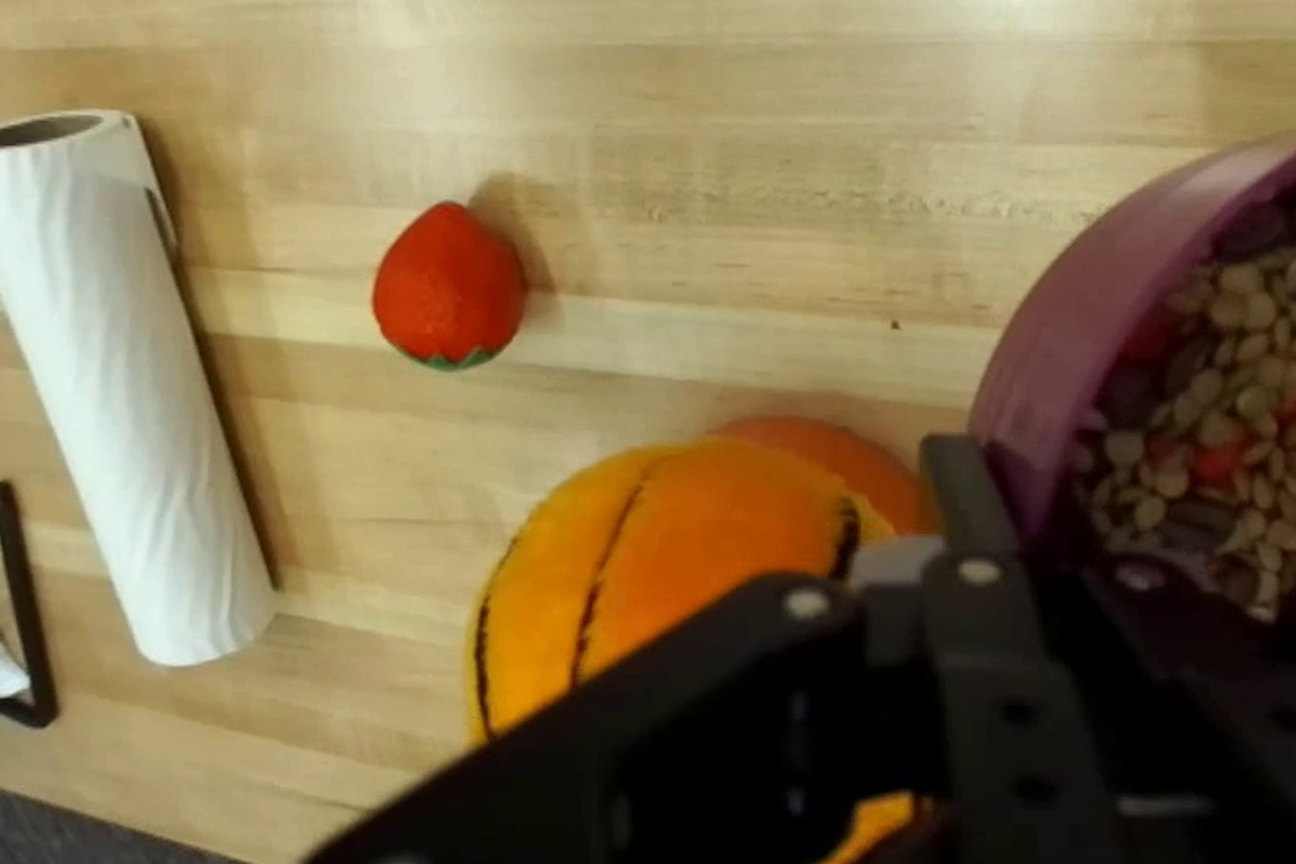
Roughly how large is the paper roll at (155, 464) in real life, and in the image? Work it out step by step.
Physical span ≈ 20.8 cm
Edges: (34, 119), (223, 656)
Span in pixels = √((223 − 34)² + (656 − 119)²) = 569 px
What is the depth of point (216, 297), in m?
0.436
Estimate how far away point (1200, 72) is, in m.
0.286
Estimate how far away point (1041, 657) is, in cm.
10.7
